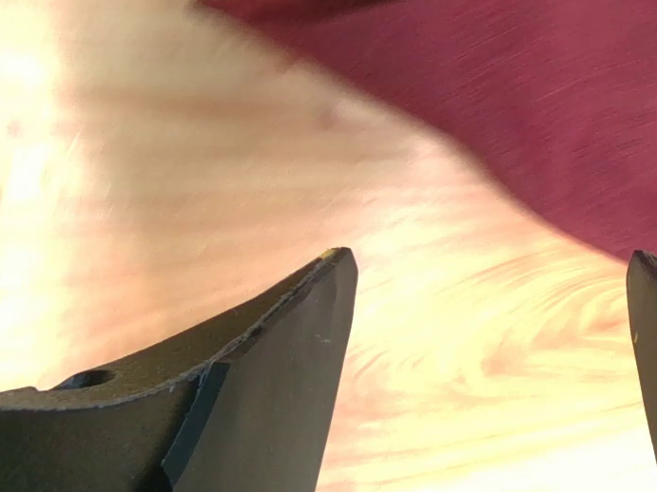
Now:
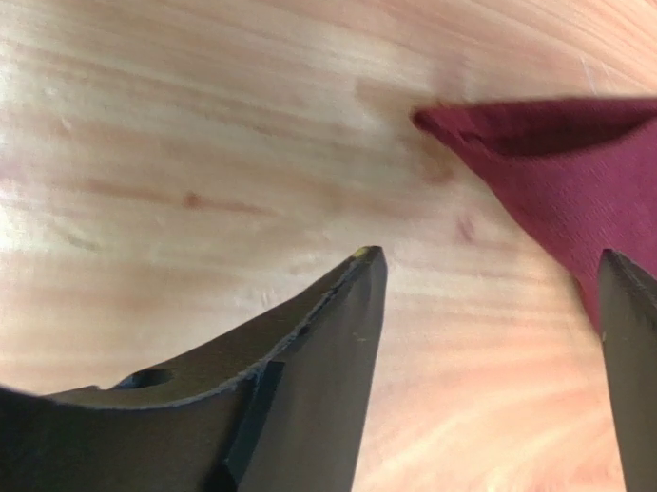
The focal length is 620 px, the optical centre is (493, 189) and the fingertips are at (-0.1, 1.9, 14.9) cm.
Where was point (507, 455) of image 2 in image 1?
[452, 331]
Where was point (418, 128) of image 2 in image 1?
[235, 21]
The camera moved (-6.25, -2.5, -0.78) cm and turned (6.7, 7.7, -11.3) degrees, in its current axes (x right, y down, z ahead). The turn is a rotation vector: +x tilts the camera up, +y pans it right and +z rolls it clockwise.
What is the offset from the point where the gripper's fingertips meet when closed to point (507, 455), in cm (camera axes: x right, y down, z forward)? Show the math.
Match in image 1: (452, 331)
Lens distortion: small
Corrected for the turn = (452, 331) rotated by (-6.7, -7.7, 11.3) degrees = (328, 393)
Shift in x = 328 - 507 = -179 px
Pixels from centre = 328 - 493 = -165 px
Depth = (focal length * move right - pixels from centre * move ahead) / shift = (620 * (-6.25) - (-165) * (-0.78)) / (-179) = (-3875 - 128.7) / (-179) = -4003.7 / (-179) = 22.4 cm
Right of the camera = (x - centre x) * depth / focal length = (507 - 493) * 22.4 / 620 = 0.5 cm
Down from the camera = (y - centre y) * depth / focal length = (455 - 189) * 22.4 / 620 = 9.6 cm
Offset = (right, down, depth) - fingertips = (0.5, 9.6, 22.4) - (-0.1, 1.9, 14.9) = (0.6, 7.7, 7.5) cm
Between the fingers? no
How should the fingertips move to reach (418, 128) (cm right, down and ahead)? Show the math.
Match in image 1: (235, 21)
Lens distortion: small
Corrected for the turn = (235, 21) rotated by (-6.7, -7.7, 11.3) degrees = (174, 32)
Shift in x = 174 - 418 = -244 px
Pixels from centre = 174 - 493 = -319 px
Depth = (focal length * move right - pixels from centre * move ahead) / shift = (620 * (-6.25) - (-319) * (-0.78)) / (-244) = (-3875 - 248.82) / (-244) = -4123.82 / (-244) = 16.9 cm
Right of the camera = (x - centre x) * depth / focal length = (418 - 493) * 16.9 / 620 = -2.0 cm
Down from the camera = (y - centre y) * depth / focal length = (128 - 189) * 16.9 / 620 = -1.7 cm
Offset = (right, down, depth) - fingertips = (-2.0, -1.7, 16.9) - (-0.1, 1.9, 14.9) = (-1.9, -3.6, 2.0) cm
Between the fingers? no
